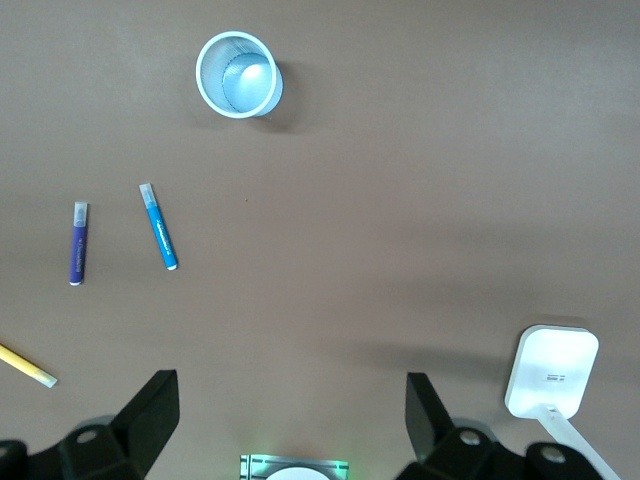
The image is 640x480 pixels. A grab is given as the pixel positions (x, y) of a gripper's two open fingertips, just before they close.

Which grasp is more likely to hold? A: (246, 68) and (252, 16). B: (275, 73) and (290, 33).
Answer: A

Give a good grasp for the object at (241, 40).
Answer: [[252, 58], [264, 34]]

